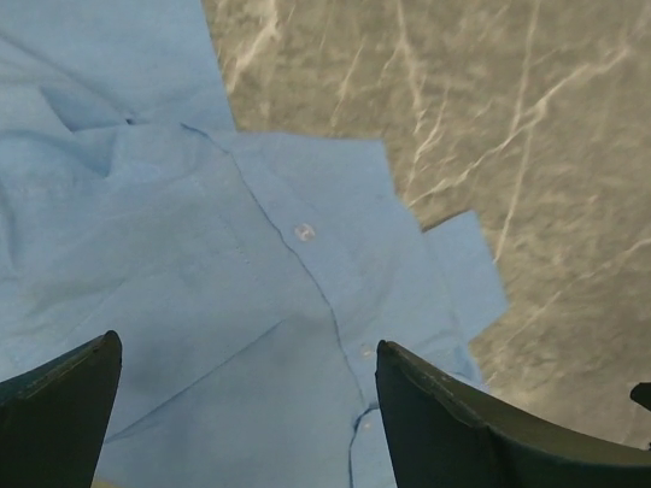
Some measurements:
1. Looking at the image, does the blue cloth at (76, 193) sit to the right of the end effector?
no
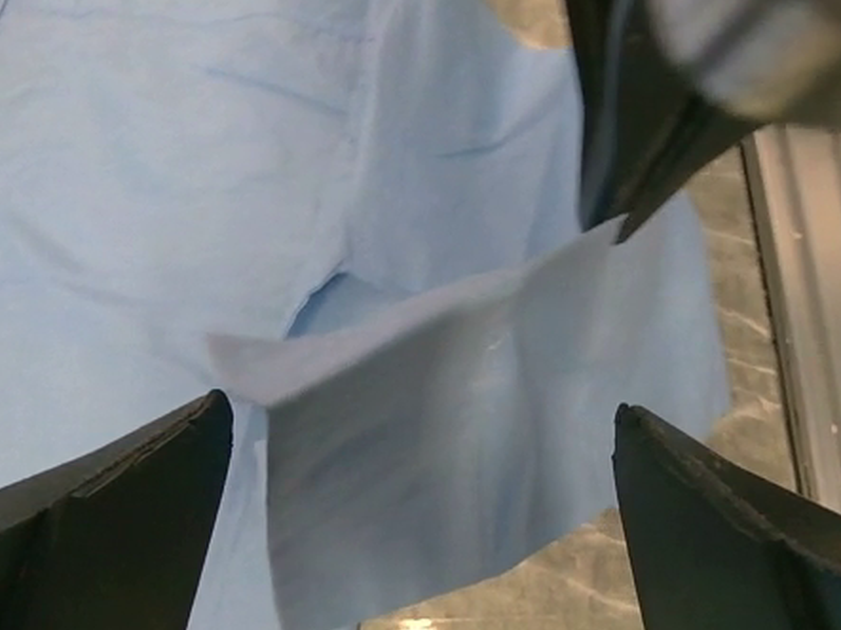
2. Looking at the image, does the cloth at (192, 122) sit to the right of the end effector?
no
